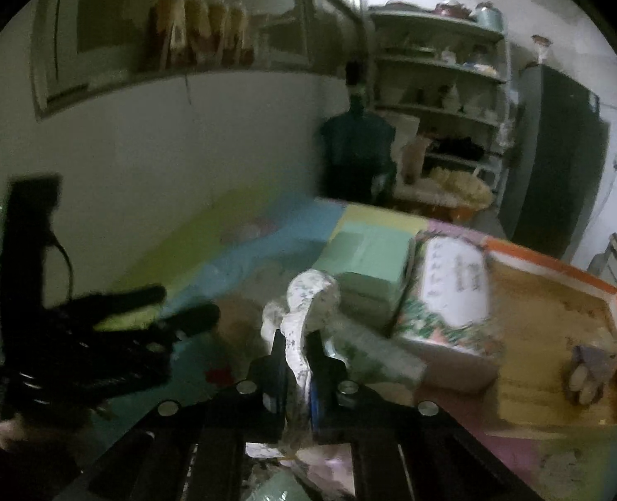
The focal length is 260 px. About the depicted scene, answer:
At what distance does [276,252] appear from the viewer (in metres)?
0.313

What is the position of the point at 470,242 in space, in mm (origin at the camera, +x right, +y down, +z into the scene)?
(159, -11, 215)

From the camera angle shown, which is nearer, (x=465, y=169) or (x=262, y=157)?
(x=262, y=157)

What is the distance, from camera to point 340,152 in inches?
34.92

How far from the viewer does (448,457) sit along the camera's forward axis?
1.72 inches

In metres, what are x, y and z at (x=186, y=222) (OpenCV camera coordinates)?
(-0.211, -0.053, 0.410)

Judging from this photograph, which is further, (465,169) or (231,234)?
(465,169)

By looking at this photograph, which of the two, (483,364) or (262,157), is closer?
(483,364)

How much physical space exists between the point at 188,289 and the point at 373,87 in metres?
1.821

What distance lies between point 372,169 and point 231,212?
0.629 meters

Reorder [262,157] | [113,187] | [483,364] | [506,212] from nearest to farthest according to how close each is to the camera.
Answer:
[483,364]
[113,187]
[262,157]
[506,212]

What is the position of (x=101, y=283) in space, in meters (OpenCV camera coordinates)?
(-0.284, 0.039, 0.264)

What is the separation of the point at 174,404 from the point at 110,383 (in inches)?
1.89

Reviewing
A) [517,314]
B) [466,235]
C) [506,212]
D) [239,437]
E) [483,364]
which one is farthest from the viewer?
[506,212]

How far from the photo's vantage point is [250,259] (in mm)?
306

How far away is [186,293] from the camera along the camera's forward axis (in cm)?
26.4

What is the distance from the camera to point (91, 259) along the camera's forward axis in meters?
0.246

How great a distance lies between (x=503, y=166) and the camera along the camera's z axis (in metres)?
1.540

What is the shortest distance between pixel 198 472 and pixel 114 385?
2.93 inches

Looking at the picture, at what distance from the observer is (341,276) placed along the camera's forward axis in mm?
174

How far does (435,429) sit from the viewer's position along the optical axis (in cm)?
5.5

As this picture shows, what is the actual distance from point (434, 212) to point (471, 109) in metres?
1.151

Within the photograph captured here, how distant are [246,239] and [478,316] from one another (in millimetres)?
293
